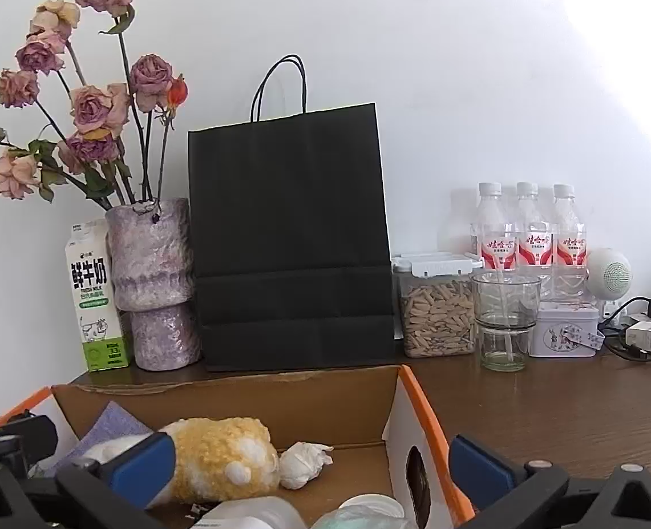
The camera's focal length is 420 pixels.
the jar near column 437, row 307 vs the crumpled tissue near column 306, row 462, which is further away The jar
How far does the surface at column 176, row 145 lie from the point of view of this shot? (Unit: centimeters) 64.1 centimeters
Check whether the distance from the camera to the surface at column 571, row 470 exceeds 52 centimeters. No
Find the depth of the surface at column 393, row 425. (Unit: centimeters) 31.1 centimeters
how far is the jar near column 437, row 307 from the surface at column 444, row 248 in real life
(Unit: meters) 0.135 meters
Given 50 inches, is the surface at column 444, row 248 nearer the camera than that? Yes
